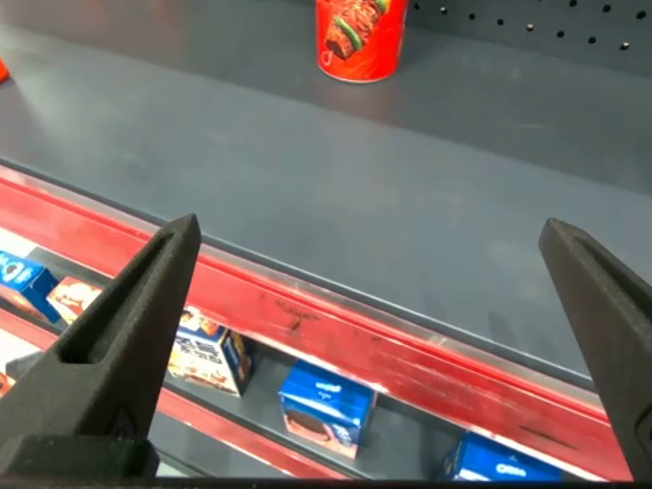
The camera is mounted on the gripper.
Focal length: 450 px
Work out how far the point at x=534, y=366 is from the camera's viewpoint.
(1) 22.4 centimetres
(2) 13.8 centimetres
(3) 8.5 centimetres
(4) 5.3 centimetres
1
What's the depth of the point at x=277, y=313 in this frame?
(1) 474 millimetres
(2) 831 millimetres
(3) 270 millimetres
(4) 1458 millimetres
3
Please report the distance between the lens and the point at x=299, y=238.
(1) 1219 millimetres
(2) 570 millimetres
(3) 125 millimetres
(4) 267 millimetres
4
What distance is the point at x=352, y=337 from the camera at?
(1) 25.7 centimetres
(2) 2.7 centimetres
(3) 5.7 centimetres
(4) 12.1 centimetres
1
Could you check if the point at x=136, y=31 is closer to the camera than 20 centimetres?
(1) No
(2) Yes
1
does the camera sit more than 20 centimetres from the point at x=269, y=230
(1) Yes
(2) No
1
